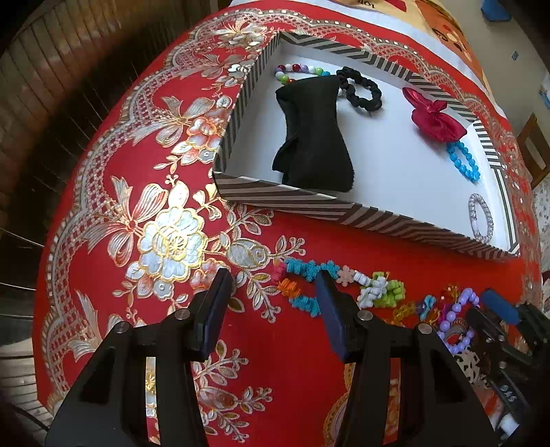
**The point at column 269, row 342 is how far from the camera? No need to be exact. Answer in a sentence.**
Along the camera's viewing axis, the point at column 269, row 342 is 12 centimeters out.

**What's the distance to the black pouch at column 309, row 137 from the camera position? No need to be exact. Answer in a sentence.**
The black pouch at column 309, row 137 is at a depth of 12 centimeters.

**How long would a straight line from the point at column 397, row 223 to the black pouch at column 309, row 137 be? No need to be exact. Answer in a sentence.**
The segment joining the point at column 397, row 223 and the black pouch at column 309, row 137 has a length of 8 centimeters.

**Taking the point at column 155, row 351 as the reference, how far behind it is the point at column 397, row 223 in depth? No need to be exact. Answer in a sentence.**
With the point at column 155, row 351 set to zero depth, the point at column 397, row 223 sits at 5 centimeters.

